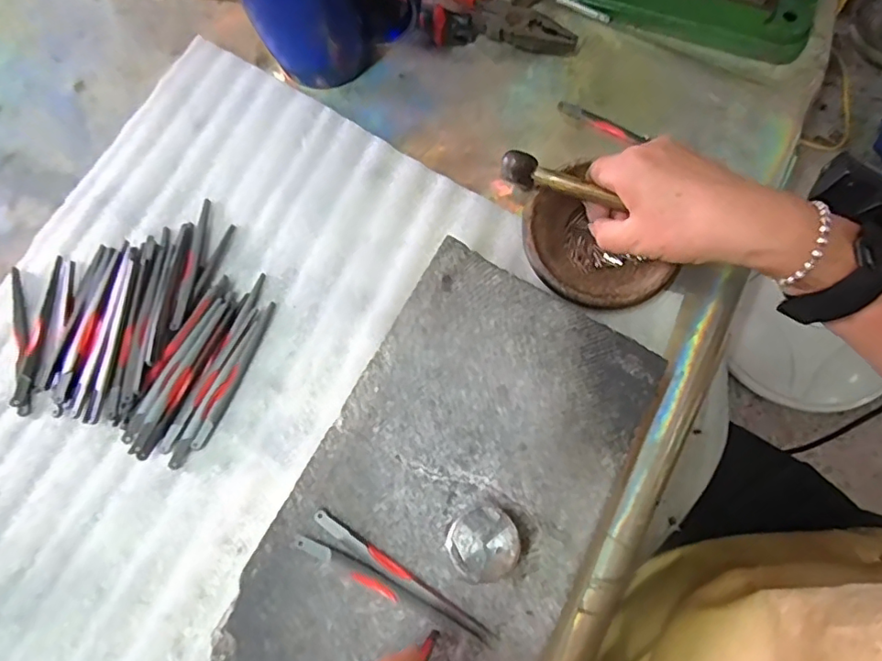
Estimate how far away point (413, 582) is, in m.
0.27
